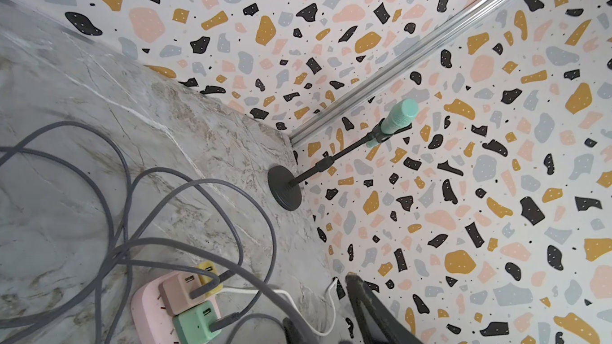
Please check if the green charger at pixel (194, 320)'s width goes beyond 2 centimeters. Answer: yes
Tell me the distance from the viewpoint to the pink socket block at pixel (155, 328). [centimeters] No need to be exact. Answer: 35 centimeters
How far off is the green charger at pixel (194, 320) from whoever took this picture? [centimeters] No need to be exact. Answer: 35 centimeters
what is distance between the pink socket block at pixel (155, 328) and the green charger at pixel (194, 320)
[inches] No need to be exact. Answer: 2 inches
